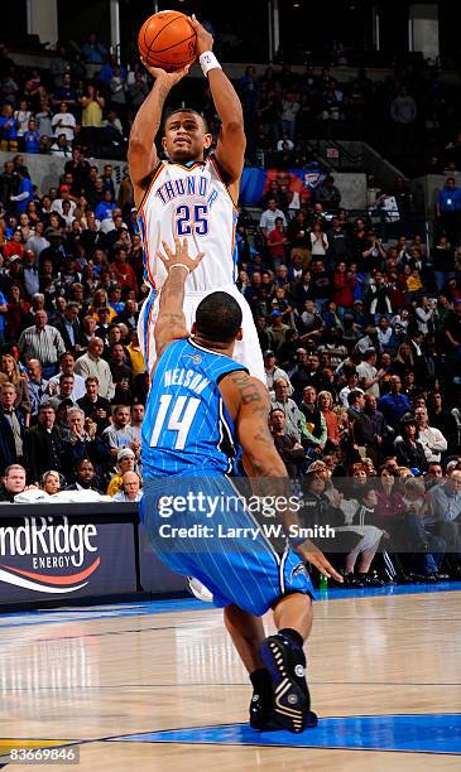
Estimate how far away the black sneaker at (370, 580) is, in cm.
1525.0
